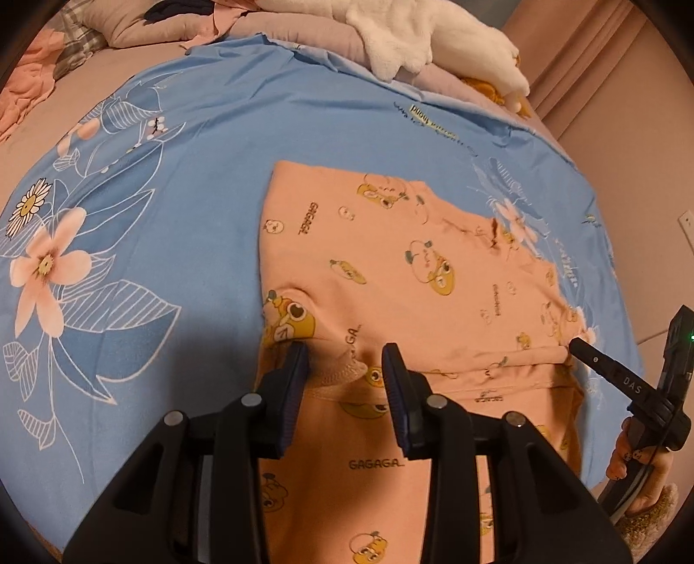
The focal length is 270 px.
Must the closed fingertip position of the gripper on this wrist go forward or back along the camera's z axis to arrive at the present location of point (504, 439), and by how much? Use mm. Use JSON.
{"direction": "back", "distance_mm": 70}

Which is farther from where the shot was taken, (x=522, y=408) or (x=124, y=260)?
(x=522, y=408)

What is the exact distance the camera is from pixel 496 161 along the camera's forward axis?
1.340ft

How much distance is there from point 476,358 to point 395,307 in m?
0.07

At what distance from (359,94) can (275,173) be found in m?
0.24

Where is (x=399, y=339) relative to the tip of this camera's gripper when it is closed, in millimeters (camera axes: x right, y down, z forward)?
(30, -3, 19)

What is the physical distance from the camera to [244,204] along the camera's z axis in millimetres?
174

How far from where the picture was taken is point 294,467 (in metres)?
0.11

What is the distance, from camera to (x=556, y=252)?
1.099 feet

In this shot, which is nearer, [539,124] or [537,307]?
[537,307]

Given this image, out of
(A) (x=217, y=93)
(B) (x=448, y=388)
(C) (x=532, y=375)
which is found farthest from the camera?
(A) (x=217, y=93)

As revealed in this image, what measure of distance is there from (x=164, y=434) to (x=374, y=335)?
0.369 feet

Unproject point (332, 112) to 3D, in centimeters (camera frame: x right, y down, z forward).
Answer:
(-1.9, -20.3, 26.8)

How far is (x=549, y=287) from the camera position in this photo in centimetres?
24.9

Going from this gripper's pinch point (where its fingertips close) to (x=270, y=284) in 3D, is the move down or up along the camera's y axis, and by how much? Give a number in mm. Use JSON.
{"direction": "up", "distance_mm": 34}

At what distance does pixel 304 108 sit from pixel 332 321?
0.818 feet

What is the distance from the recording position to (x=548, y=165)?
470 mm

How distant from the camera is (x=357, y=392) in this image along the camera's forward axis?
13.7 cm

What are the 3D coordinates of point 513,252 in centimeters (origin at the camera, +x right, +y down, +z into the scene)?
(18.9, -3.6, 26.2)

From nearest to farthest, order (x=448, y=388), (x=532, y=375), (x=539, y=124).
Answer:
(x=448, y=388)
(x=532, y=375)
(x=539, y=124)

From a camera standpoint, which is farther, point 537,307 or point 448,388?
point 537,307

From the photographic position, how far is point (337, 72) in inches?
14.31

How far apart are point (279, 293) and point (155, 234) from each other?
0.10m

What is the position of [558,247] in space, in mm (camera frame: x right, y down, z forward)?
(359, -62, 348)

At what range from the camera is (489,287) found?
21.7cm

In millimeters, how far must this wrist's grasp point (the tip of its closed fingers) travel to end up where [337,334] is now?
11

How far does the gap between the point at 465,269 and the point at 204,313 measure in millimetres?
202
